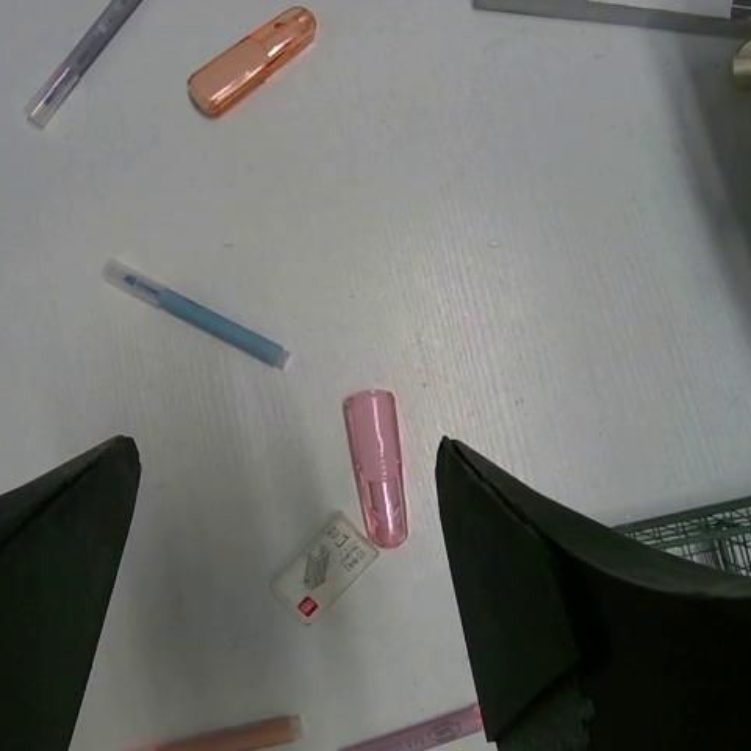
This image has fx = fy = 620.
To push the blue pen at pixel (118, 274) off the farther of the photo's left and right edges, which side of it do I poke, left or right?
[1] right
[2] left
2
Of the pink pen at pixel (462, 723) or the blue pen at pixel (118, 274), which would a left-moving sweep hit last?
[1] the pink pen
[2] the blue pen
2
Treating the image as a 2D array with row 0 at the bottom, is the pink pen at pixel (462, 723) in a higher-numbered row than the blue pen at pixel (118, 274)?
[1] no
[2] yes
1
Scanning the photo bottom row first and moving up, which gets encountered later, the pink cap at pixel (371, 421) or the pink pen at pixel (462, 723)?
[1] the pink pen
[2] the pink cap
2
